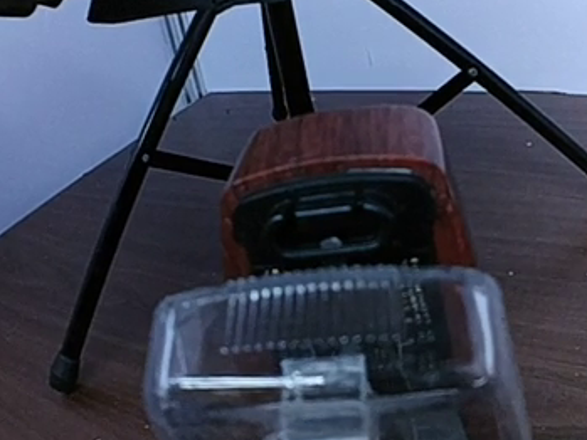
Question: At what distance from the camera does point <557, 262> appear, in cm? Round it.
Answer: About 35 cm from the camera.

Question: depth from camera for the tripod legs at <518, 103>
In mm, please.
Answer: The tripod legs at <518, 103> sits about 356 mm away.

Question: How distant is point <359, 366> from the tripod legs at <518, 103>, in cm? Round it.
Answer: About 34 cm.

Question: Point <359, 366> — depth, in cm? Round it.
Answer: 6 cm or so.

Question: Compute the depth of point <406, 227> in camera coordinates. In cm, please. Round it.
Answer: Somewhere near 9 cm.

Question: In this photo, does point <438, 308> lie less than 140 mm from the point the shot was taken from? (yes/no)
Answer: Yes.

